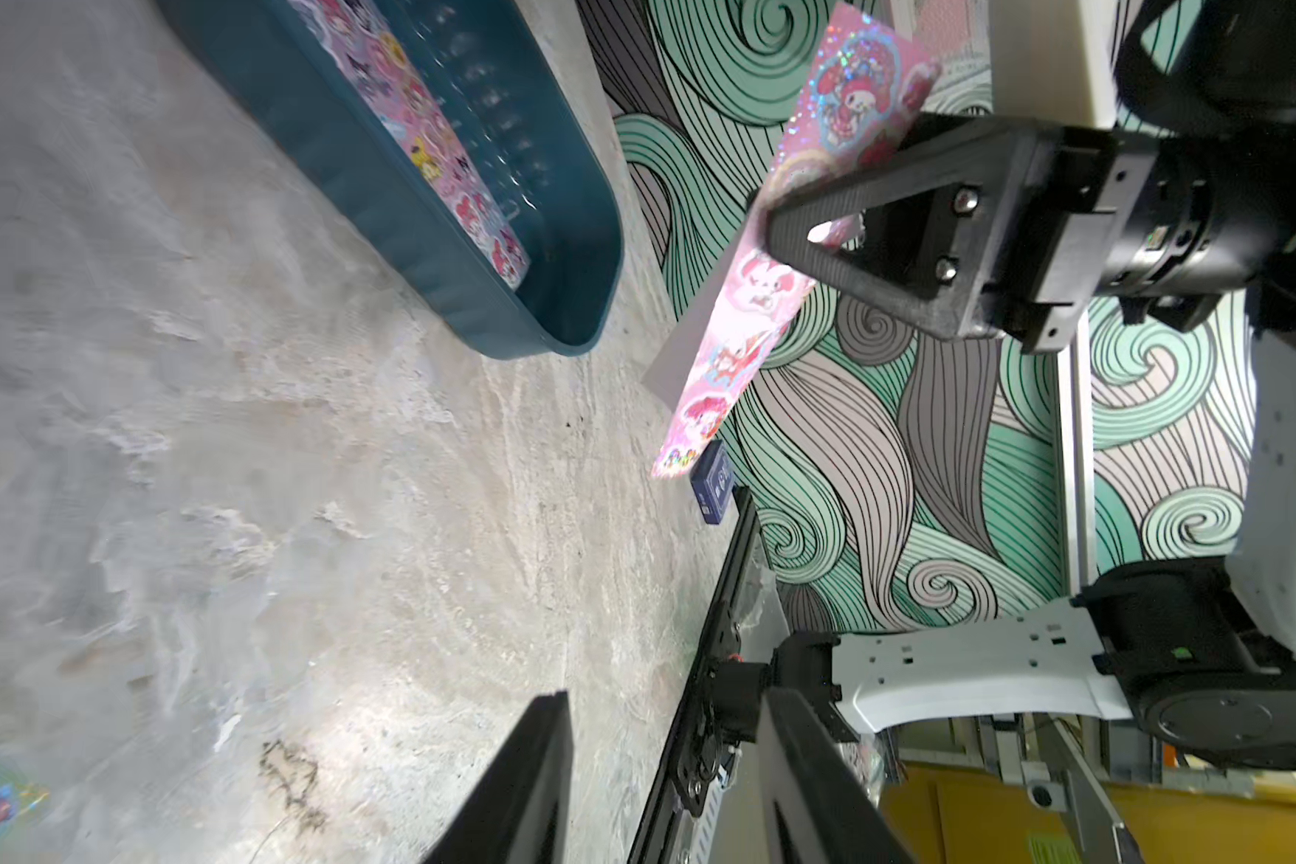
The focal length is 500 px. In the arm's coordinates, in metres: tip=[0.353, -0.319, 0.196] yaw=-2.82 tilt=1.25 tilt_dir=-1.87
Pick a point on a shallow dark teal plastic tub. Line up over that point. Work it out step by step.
Shallow dark teal plastic tub: at (457, 23)
Spot straight below the gripper: (218, 691)
Offset right in the picture ≈ 0.000 m
Offset up in the picture ≈ 0.336 m
Picture right, in the arm's axes = (cos(yaw), sin(yaw)) = (cos(-2.82), sin(-2.82)) = (-0.949, -0.316)
Picture up, in the arm's axes = (-sin(yaw), cos(yaw)) = (0.316, -0.949)
Move = offset right × picture right + offset up × picture up = 0.000 × (-0.949, -0.316) + 0.336 × (0.316, -0.949) = (0.106, -0.319) m
New position = tip + move = (0.353, -0.319) + (0.106, -0.319) = (0.459, -0.638) m
Length of the move = √(0.106² + (-0.319)²) = 0.336 m
Lined up already (within 0.02 m)? 0.336 ≥ 0.02, so no
